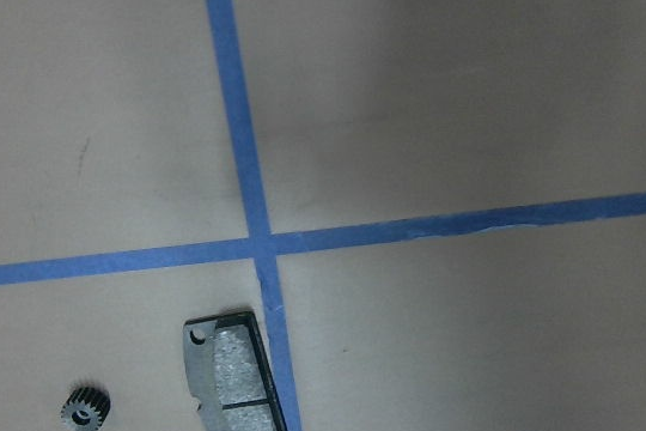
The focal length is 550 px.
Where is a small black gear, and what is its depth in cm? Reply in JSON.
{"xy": [86, 408], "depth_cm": 27.9}
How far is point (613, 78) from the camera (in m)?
0.22
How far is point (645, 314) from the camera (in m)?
0.26
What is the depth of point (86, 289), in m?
0.27
